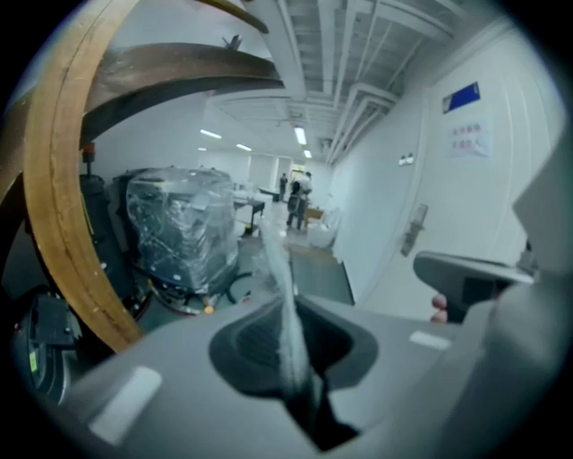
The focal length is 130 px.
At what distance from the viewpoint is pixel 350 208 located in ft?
7.44

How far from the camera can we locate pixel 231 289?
3.946 feet

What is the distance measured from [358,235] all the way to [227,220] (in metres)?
1.52

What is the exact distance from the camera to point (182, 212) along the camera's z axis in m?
0.61

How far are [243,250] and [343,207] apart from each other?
7.245 feet

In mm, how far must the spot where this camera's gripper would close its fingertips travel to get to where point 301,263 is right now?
1917

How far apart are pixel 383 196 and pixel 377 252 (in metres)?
0.55

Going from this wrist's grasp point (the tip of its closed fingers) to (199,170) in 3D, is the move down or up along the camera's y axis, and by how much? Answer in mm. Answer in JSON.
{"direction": "up", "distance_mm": 400}

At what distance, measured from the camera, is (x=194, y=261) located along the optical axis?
73.1 cm

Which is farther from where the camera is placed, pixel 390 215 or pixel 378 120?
pixel 378 120

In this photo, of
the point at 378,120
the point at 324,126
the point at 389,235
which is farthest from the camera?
the point at 324,126

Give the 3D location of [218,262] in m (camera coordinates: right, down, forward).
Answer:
(-0.528, 0.249, 0.953)

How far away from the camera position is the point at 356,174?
222.8 cm

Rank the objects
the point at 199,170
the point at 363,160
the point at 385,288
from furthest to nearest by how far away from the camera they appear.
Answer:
the point at 363,160 → the point at 385,288 → the point at 199,170

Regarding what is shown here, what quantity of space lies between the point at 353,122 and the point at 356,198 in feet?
4.06

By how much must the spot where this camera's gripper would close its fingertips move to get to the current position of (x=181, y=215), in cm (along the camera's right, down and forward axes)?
(-57.0, -12.8, 49.9)

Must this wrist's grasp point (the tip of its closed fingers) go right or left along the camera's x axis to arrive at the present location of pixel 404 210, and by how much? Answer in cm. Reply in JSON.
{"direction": "right", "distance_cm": 82.7}

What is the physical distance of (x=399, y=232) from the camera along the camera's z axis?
79.9 centimetres

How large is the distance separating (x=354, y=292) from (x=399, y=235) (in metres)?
0.81

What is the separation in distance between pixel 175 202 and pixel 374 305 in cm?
145.0

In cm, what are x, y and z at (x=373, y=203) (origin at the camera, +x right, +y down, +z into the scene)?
(96.6, -29.7, 134.7)

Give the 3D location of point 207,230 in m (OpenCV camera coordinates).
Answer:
(-0.502, 0.008, 0.777)

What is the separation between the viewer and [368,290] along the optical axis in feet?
3.31

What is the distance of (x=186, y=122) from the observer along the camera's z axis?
134.5 cm

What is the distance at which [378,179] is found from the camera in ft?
4.29

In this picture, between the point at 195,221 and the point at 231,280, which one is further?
the point at 231,280

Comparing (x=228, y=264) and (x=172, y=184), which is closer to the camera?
(x=172, y=184)
